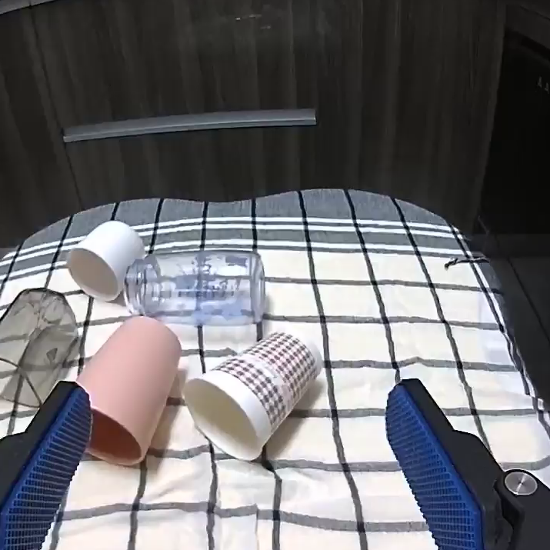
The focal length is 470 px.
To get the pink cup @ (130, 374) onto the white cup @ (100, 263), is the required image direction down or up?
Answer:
up
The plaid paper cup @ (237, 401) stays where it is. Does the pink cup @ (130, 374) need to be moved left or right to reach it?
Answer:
right
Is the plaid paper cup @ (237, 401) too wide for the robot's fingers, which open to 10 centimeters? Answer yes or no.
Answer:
no
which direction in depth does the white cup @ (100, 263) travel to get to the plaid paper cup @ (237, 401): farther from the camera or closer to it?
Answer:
closer
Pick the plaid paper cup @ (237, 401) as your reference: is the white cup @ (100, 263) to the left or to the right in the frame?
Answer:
left
